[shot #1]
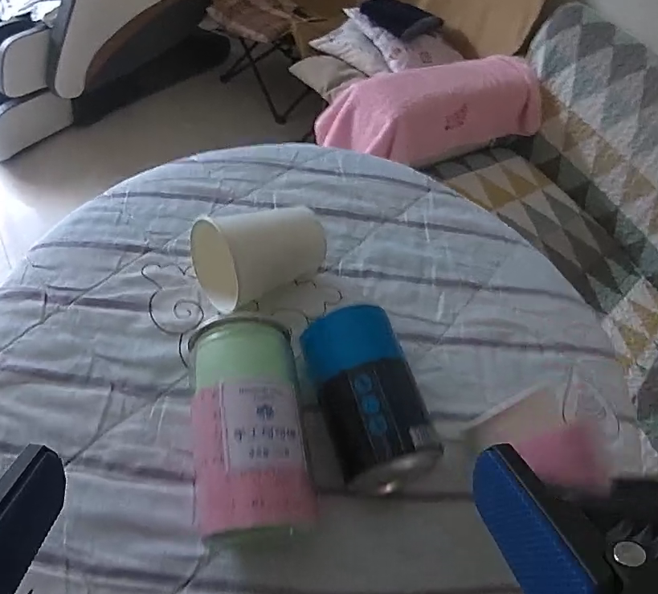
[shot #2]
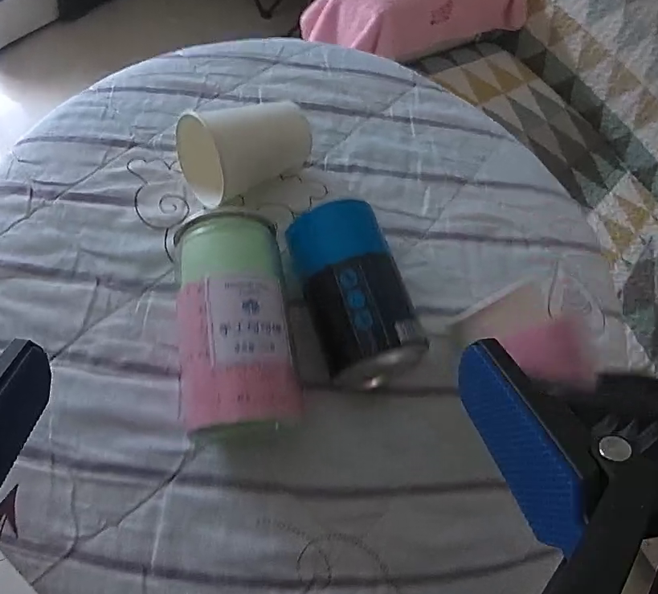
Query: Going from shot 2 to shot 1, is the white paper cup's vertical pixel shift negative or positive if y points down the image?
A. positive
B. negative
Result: A. positive
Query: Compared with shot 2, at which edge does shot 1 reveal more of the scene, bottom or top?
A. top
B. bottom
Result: A. top
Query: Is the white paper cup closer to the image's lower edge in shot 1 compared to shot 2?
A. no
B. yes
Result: B. yes
